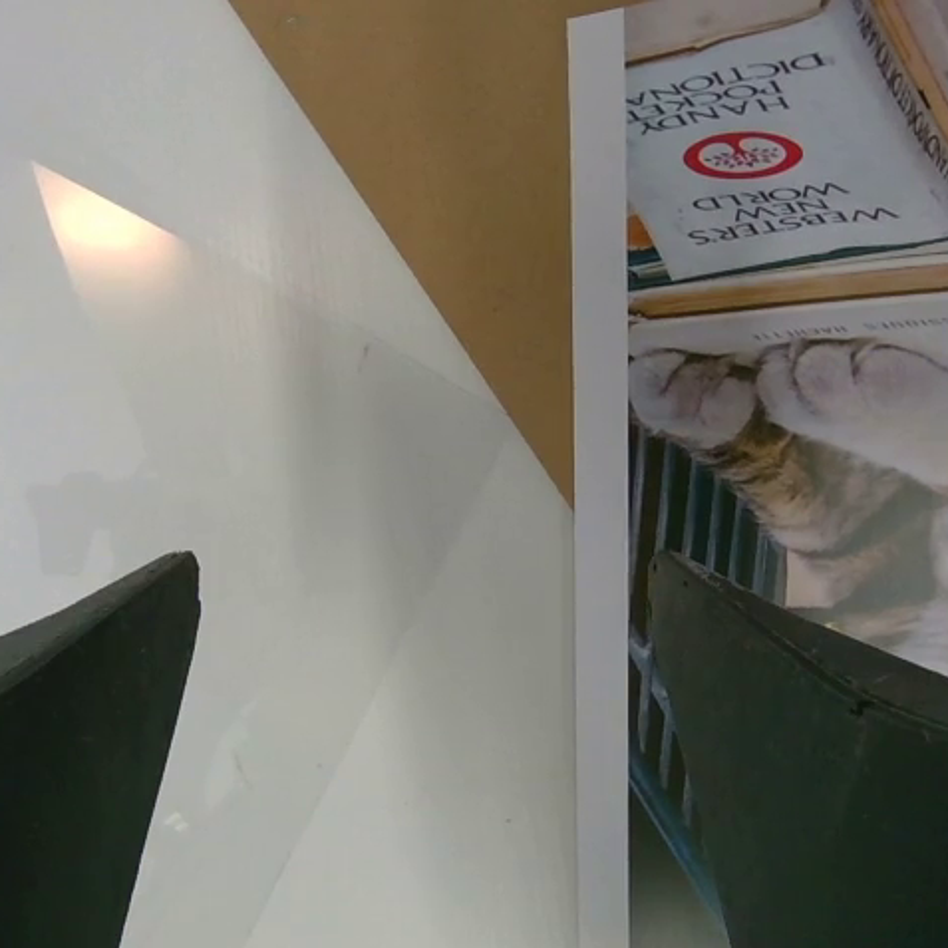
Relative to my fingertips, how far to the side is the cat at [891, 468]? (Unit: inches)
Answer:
Around 4.9 in right.
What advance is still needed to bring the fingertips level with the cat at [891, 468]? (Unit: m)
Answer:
Roughly 0.051 m ahead of the tips.
